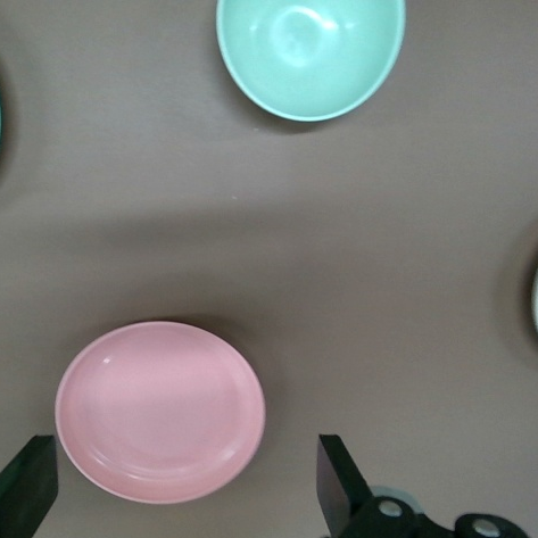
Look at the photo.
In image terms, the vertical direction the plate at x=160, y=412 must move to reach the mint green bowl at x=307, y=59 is up.
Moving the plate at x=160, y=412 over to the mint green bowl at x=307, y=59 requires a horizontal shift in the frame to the right.
